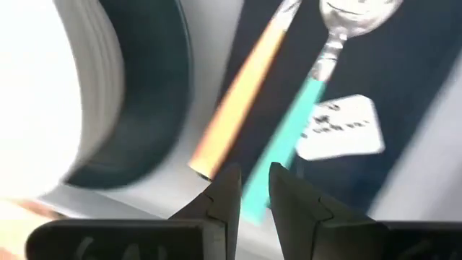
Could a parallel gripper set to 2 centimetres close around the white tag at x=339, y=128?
no

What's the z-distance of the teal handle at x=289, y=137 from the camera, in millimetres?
155 millimetres

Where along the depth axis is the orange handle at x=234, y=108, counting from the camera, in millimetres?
159 millimetres

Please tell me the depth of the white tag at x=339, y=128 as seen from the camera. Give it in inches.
5.8 inches

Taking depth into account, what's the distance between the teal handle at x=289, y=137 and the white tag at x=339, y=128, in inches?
1.3 inches

